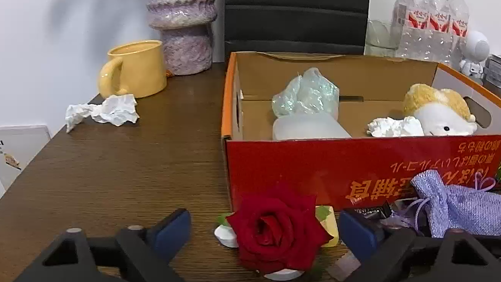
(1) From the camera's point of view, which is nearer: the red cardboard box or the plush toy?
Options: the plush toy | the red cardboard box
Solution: the red cardboard box
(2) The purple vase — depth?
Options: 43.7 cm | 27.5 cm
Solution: 43.7 cm
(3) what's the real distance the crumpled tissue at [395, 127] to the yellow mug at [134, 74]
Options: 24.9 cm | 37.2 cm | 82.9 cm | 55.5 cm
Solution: 37.2 cm
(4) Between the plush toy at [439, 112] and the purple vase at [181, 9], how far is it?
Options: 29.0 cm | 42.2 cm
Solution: 42.2 cm
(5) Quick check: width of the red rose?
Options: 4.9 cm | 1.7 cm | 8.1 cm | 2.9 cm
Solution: 4.9 cm
